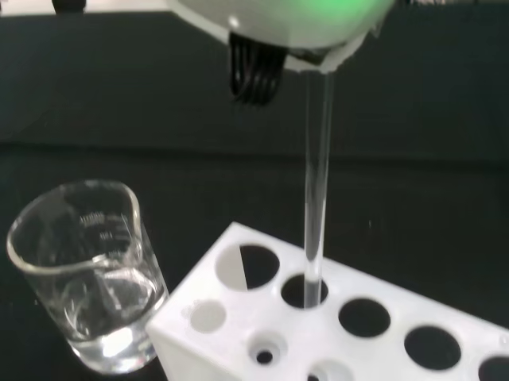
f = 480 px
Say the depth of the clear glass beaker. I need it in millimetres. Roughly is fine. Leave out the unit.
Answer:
301
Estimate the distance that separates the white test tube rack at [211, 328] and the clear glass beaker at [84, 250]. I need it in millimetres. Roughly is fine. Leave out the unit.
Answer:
121
